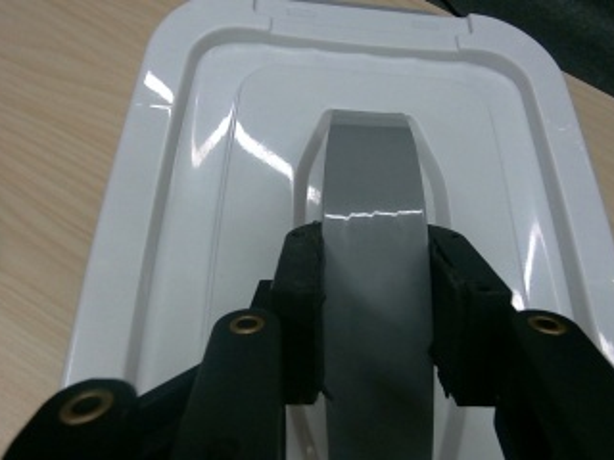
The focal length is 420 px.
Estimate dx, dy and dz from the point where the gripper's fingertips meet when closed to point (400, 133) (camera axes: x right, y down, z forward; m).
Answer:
(0.012, -0.036, 0.016)

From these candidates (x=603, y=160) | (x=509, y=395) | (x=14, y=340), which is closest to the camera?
(x=509, y=395)

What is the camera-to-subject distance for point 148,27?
13.22 inches

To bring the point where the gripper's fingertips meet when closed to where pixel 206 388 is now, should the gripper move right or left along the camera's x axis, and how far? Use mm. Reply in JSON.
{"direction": "left", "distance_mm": 30}

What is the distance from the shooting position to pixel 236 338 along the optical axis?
0.068 meters

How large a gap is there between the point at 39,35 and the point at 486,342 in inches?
15.00

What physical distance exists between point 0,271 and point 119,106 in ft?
0.430

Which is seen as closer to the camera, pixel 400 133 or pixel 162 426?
pixel 162 426

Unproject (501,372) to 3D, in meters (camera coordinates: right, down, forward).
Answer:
(0.035, 0.026, 0.072)

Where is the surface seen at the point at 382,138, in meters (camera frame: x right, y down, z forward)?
(0.023, -0.028, 0.125)

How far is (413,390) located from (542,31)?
1556mm

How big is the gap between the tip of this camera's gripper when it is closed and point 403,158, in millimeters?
28

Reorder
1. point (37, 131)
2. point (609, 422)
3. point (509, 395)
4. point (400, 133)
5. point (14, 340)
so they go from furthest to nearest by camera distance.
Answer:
point (37, 131), point (14, 340), point (400, 133), point (509, 395), point (609, 422)

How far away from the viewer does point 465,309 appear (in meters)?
0.074

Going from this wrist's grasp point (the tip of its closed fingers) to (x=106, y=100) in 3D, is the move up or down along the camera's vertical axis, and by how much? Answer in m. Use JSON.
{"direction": "up", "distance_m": 0.099}

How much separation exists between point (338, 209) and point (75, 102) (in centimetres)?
28.3

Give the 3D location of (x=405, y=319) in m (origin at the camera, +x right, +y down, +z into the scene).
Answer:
(0.022, 0.019, 0.090)

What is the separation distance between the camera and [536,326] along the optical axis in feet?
0.225

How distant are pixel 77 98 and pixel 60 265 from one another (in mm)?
124

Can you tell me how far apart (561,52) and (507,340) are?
1529 mm

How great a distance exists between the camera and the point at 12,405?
230mm

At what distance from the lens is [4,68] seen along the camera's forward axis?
31.2 centimetres

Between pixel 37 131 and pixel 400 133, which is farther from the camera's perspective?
pixel 37 131

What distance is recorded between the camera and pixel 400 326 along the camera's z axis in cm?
9.0

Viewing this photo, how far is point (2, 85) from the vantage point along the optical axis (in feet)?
1.004

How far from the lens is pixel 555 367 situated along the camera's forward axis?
5.9cm

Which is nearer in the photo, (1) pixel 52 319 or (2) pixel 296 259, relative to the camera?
(2) pixel 296 259
